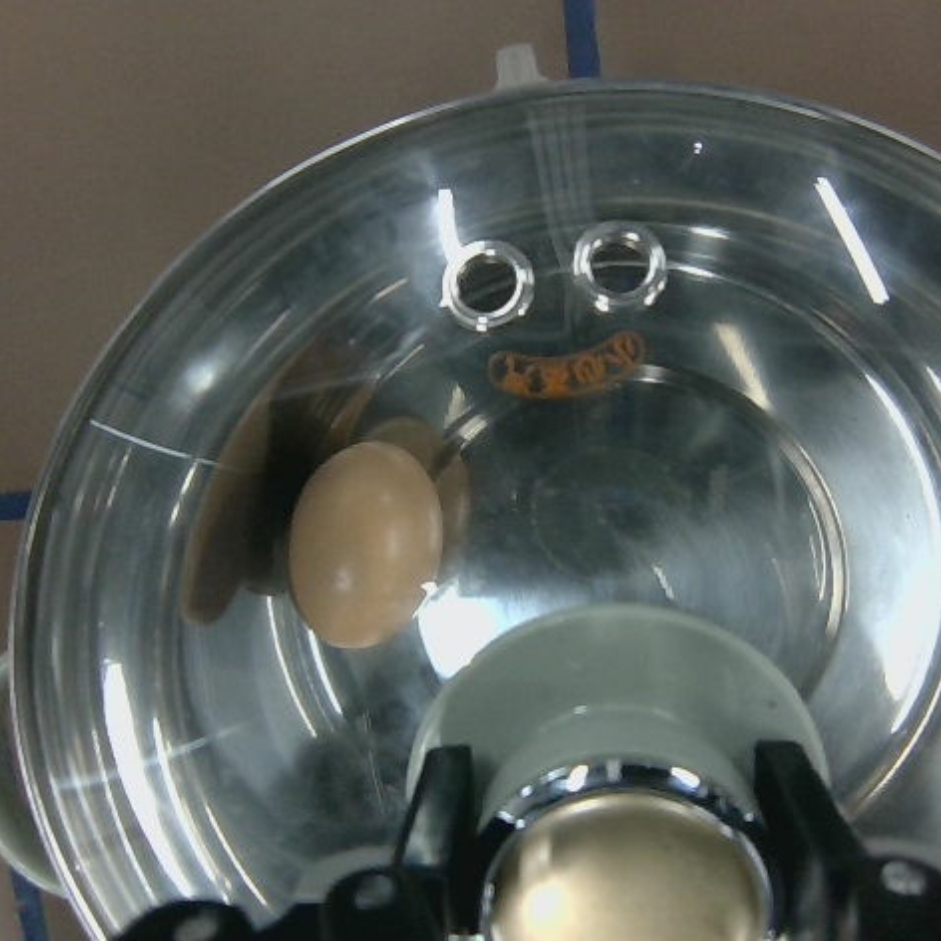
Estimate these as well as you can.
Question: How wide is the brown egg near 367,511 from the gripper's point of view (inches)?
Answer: About 1.6 in

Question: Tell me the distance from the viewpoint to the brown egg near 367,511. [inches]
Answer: About 9.7 in

